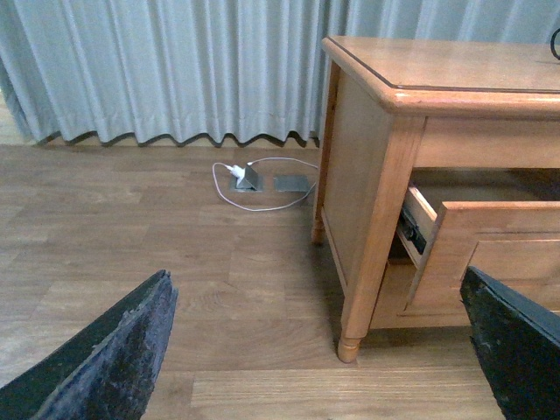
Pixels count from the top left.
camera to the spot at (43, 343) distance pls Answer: The depth is 68.5 centimetres.
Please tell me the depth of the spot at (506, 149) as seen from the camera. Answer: That's 40.9 centimetres.
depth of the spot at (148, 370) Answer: 8.6 centimetres or so.
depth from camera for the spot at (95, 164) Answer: Close to 133.7 centimetres.
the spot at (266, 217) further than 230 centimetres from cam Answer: No.
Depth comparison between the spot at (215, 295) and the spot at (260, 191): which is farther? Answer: It's the spot at (260, 191).
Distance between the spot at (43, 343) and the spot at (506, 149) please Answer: The distance is about 85.4 centimetres.
